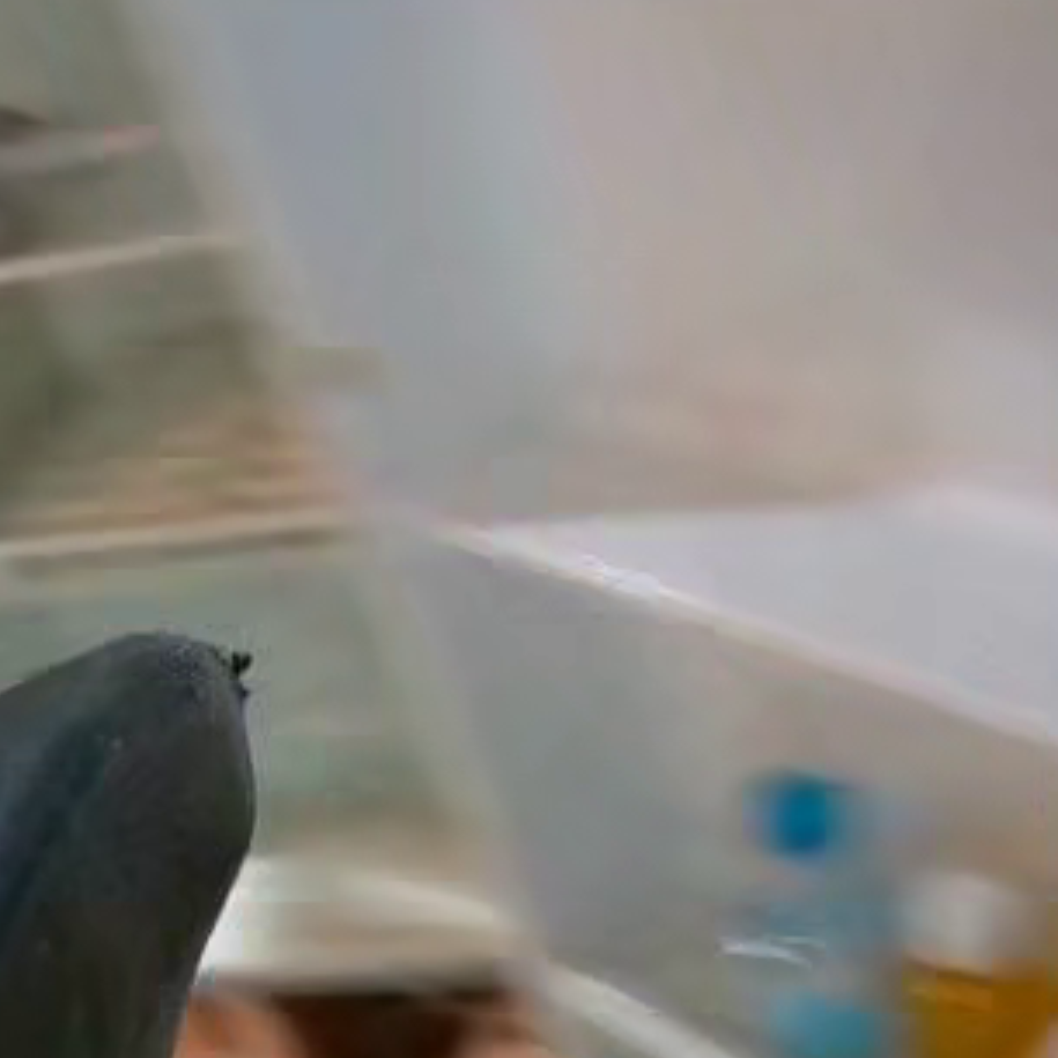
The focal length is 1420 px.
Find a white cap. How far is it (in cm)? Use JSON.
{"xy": [969, 920], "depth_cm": 45.1}
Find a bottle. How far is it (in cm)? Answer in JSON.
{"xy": [806, 945], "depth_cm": 49.7}
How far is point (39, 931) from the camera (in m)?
0.066
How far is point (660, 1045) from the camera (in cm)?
56.5
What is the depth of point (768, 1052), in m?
0.539
